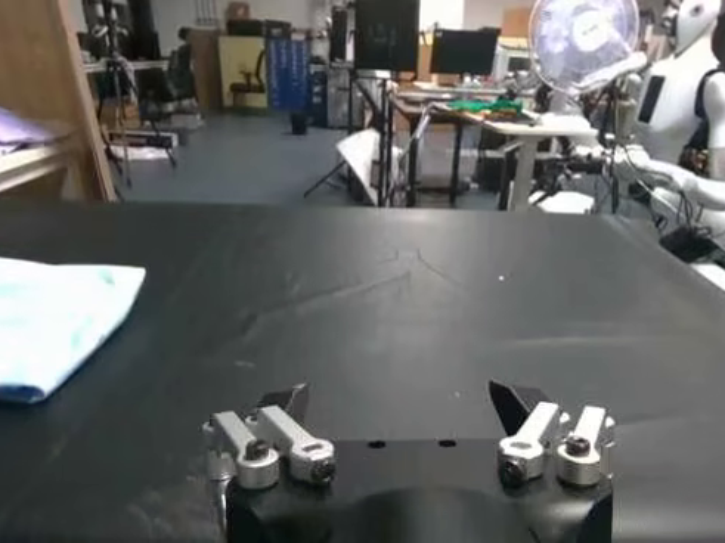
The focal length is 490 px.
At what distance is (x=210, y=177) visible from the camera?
12.777 feet

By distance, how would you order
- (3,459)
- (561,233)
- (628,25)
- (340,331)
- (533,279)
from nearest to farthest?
(3,459), (340,331), (533,279), (561,233), (628,25)

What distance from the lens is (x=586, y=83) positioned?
1500mm

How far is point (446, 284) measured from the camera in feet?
1.764

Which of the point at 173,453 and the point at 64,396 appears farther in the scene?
the point at 64,396

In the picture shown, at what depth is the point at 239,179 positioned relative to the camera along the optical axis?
387.9 centimetres

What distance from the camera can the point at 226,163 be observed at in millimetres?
4353

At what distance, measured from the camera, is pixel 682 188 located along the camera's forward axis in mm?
1480

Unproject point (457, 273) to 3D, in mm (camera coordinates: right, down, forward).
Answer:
(110, 3, 562)

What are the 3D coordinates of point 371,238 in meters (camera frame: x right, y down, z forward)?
(0.012, -0.044, 0.657)

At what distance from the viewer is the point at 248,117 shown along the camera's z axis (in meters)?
6.677

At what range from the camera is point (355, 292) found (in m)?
0.516

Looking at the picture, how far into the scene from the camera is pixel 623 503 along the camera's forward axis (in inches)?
11.04

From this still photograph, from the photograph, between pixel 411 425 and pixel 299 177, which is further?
pixel 299 177

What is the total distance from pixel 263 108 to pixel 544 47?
579.6 cm

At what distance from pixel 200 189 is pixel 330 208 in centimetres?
310.3

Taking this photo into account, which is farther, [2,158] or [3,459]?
[2,158]

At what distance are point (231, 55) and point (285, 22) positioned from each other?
853mm

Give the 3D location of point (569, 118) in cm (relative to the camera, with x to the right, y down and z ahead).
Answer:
(70.8, -52.2, 164.4)

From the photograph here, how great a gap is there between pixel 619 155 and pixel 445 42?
2.659 m

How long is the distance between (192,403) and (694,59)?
1.917m

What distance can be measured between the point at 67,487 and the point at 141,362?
124 mm

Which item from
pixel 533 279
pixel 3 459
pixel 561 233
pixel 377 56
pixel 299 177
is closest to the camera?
pixel 3 459
